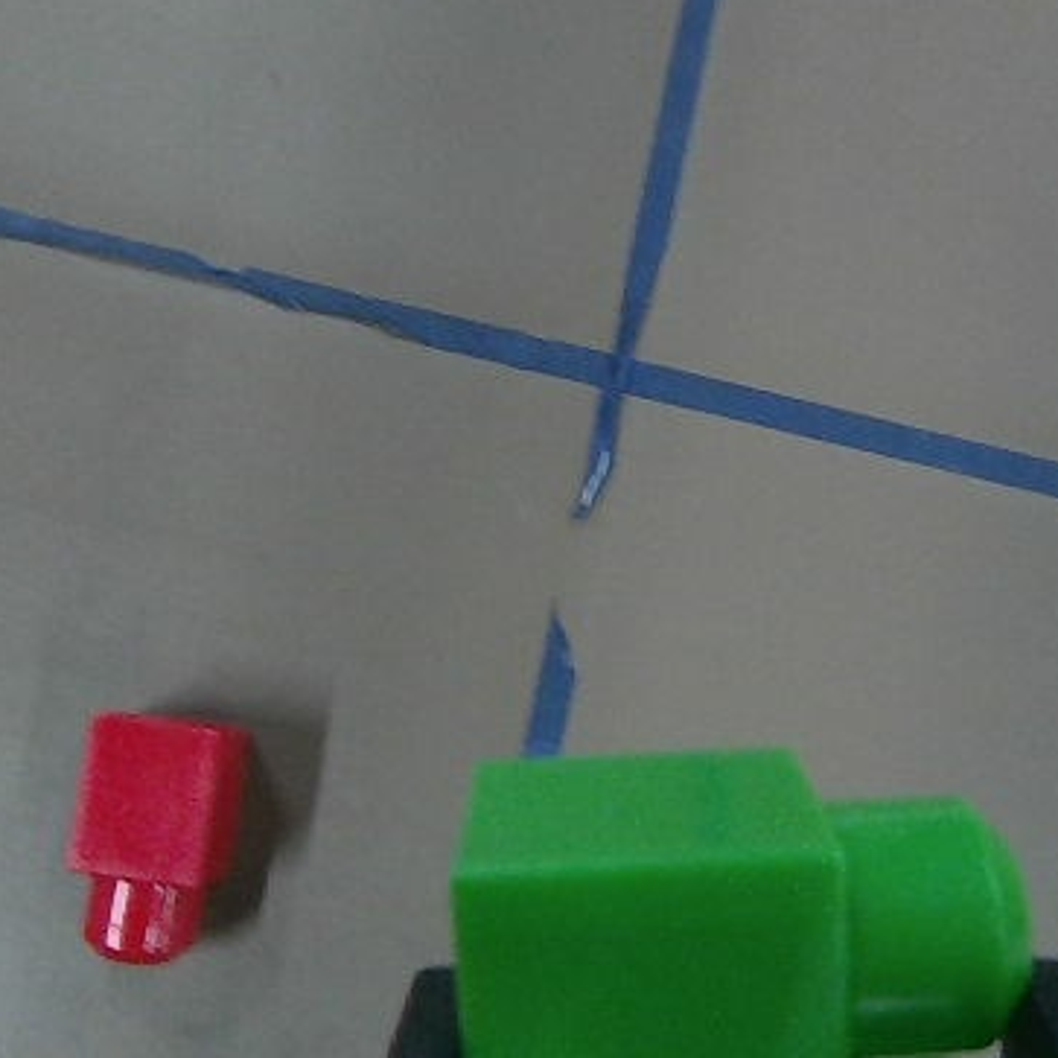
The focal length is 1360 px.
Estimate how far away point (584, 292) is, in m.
0.375
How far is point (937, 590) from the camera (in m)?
0.370
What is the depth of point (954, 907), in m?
0.139
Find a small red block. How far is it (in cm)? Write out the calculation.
Pixel: (164, 779)
Edge pixels: (133, 960), (174, 718)
Apparent size = sqrt((174 - 133)^2 + (960 - 718)^2) = 245 px
Physical size: about 5.8 cm
Depth = focal length * physical size / apparent size = 1360 * 5.8 / 245 = 32.2 cm
